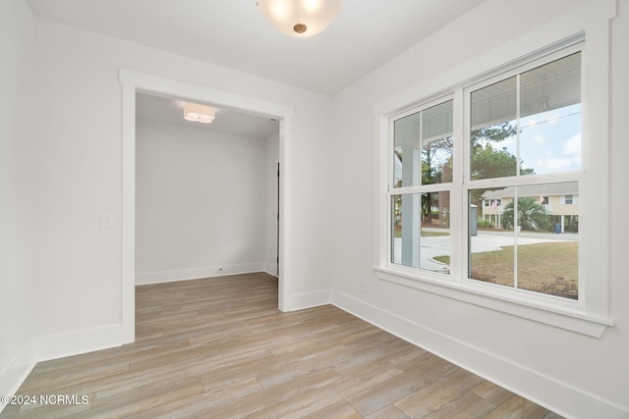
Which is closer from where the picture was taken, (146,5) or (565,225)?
(565,225)

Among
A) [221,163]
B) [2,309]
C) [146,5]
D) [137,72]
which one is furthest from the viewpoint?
[221,163]

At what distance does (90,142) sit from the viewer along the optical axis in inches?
100

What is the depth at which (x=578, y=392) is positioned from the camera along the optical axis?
1.67 meters

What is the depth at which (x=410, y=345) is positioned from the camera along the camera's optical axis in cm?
263

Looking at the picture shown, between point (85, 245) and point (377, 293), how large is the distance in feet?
9.56

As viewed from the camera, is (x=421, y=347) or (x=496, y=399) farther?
(x=421, y=347)

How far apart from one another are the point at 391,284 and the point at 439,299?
59 cm

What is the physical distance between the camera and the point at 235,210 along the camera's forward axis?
5.82 meters

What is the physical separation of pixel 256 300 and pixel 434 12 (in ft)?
12.5

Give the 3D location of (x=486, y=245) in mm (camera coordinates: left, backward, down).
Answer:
(-1399, -2287, 297)

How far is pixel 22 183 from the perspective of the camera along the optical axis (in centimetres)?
213

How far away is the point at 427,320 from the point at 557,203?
142 cm

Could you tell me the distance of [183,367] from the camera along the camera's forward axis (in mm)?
2252

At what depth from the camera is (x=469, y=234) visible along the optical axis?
239 centimetres

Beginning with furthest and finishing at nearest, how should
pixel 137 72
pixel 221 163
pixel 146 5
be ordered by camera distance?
1. pixel 221 163
2. pixel 137 72
3. pixel 146 5

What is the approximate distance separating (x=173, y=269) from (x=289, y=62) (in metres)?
4.14

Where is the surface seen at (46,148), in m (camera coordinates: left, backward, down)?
(2.29, -2.39, -0.52)

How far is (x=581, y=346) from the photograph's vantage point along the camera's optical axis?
1.68m

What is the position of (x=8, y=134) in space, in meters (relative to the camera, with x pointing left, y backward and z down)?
(2.11, -1.93, -0.51)

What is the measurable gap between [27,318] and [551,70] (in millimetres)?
4333

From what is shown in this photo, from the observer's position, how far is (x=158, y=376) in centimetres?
212

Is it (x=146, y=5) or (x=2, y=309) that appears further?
(x=146, y=5)
